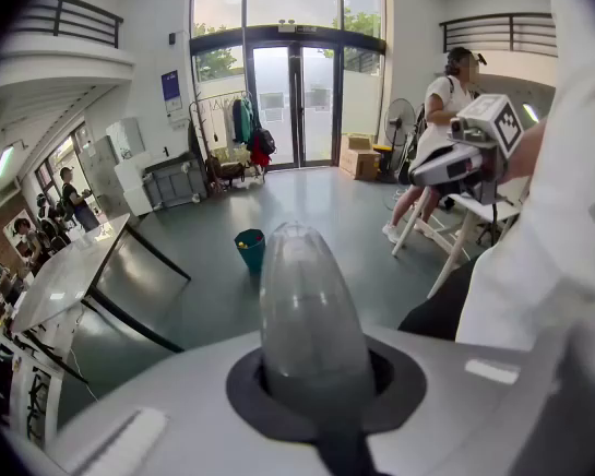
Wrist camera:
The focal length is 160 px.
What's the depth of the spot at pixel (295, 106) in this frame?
I'd say 245.4 cm.
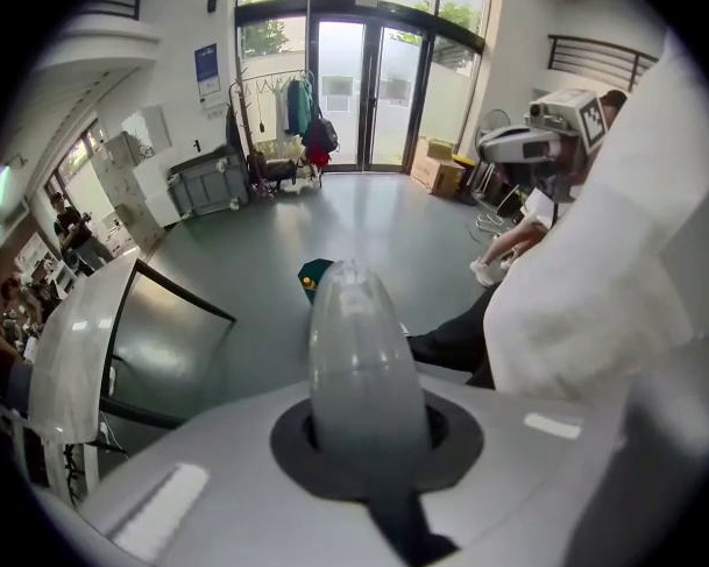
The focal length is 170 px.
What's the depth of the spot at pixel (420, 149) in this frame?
I'd say 219.5 cm.
